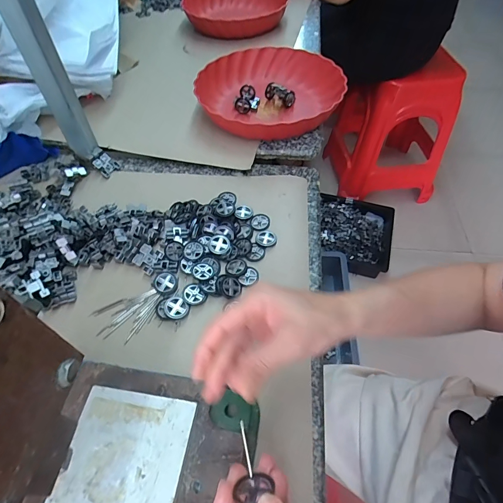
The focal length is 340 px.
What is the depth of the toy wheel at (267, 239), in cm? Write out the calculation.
Endpoints: (255, 239), (277, 239)
Physical size: about 2.9 cm
Size in pixels = 277 - 255 = 22 px
Distance from the camera = focal length * physical size / size in pixels = 340 * 2.9 / 22 = 44.8 cm
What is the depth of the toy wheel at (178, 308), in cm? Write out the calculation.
Endpoints: (163, 308), (189, 308)
Physical size: about 3.0 cm
Size in pixels = 189 - 163 = 26 px
Distance from the camera = focal length * physical size / size in pixels = 340 * 3.0 / 26 = 39.2 cm
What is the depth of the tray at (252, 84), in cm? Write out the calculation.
Endpoints: (194, 91), (346, 91)
Physical size: about 26.3 cm
Size in pixels = 346 - 194 = 152 px
Distance from the camera = focal length * physical size / size in pixels = 340 * 26.3 / 152 = 58.8 cm
